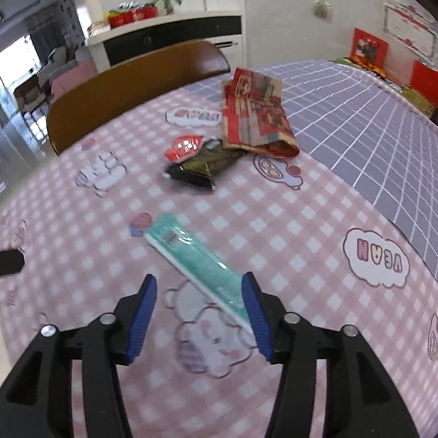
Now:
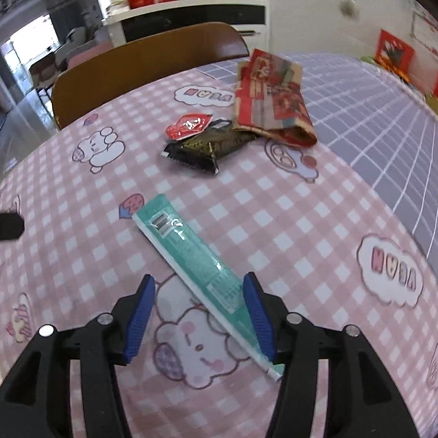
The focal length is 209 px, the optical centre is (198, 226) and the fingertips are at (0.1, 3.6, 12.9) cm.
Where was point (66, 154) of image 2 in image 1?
[69, 179]
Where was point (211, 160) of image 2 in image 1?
[208, 178]
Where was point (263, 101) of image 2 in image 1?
[248, 118]
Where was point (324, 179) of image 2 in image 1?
[308, 185]
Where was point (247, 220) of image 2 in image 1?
[244, 228]
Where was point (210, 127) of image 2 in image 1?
[204, 147]
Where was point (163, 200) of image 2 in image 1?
[170, 218]
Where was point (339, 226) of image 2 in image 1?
[325, 225]
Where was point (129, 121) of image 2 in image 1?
[126, 145]
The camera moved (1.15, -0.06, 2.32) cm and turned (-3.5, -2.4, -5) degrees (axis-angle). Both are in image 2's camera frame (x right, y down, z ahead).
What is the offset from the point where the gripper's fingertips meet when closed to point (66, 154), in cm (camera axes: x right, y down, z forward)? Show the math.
Same point in image 1: (69, 179)
Lens distortion: too large to triangulate
Estimated depth ≈ 22.0 cm
Right of the camera ≈ -17.1 cm
Down from the camera ≈ -9.4 cm
Offset = (right, down, depth) - fingertips = (-17.1, -9.4, 22.0) - (0.1, 3.6, 12.9) = (-17.2, -13.0, 9.1) cm
Would the fingertips close on that exact spot? no
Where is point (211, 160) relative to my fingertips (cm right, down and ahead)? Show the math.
Same point in image 1: (208, 178)
Lens distortion: small
Corrected for the turn = (208, 178) rotated by (3.5, 2.4, 5) degrees = (222, 166)
Disparity in x = 222 - 211 = 11 px
Pixels from centre = 222 - 198 = 24 px
Depth = (focal length · move right - pixels from centre · move ahead) / disparity = (209 · 1.15 - 24 · 2.32) / 11 = (240.35 - 55.68) / 11 = 184.67 / 11 = 16.8 cm
Right of the camera ≈ 1.1 cm
Down from the camera ≈ -5.5 cm
Offset = (right, down, depth) - fingertips = (1.1, -5.5, 16.8) - (0.1, 3.6, 12.9) = (1.0, -9.1, 3.9) cm
Would the fingertips close on that exact spot? no
